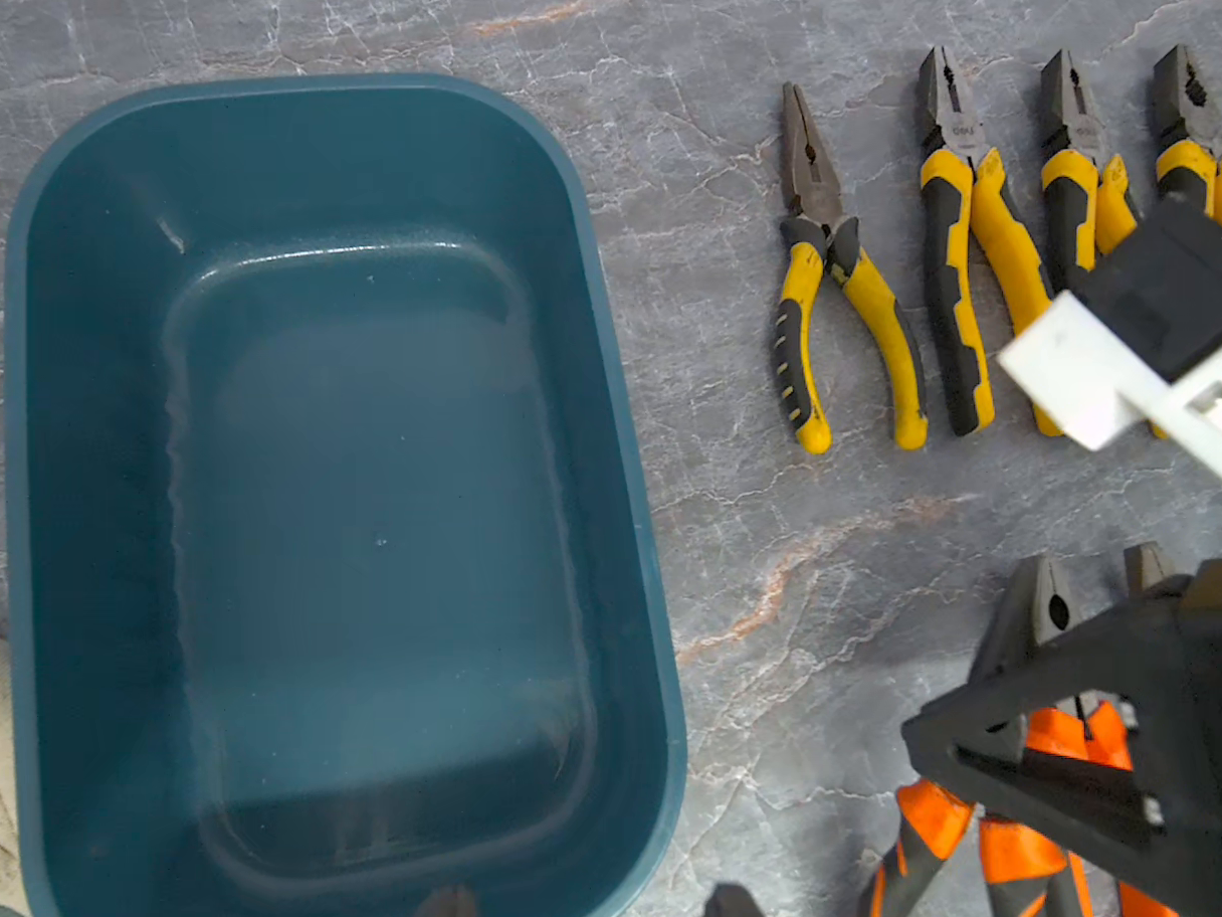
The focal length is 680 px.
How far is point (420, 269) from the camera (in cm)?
26.7
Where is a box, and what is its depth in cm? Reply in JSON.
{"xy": [90, 574], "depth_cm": 19.3}
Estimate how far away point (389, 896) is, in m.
0.218
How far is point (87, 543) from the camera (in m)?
0.194
